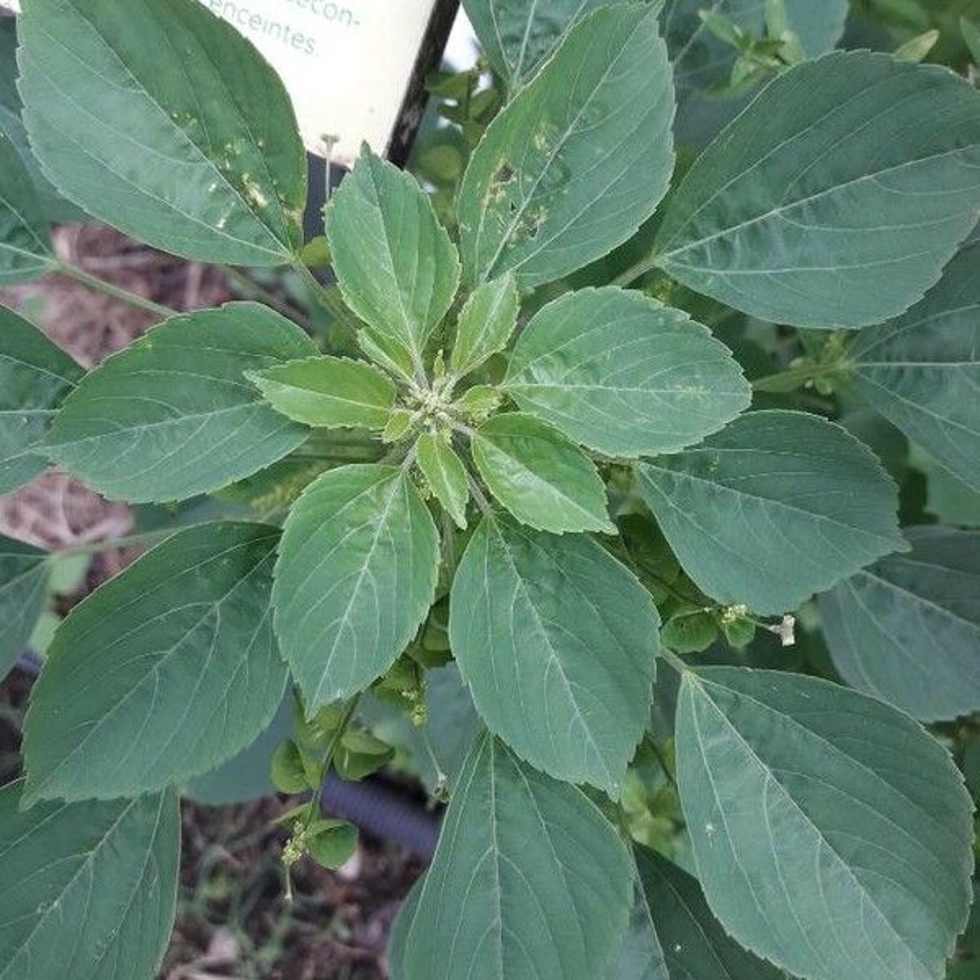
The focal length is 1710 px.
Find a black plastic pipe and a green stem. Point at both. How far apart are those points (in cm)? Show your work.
Black plastic pipe: pixel (356, 804), depth ≈ 72.7 cm
Green stem: pixel (330, 758), depth ≈ 45.7 cm
Difference across the image ≈ 6.3 cm
Depth difference = 72.7 − 45.7 = 27.0 cm
Distance = √(difference across the image² + depth difference²) = √(6.3² + 27.0²) = 27.7 cm
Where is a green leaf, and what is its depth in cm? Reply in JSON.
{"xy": [574, 155], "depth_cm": 42.6}
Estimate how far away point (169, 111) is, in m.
0.43
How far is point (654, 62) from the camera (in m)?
0.41
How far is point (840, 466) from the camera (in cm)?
43.3
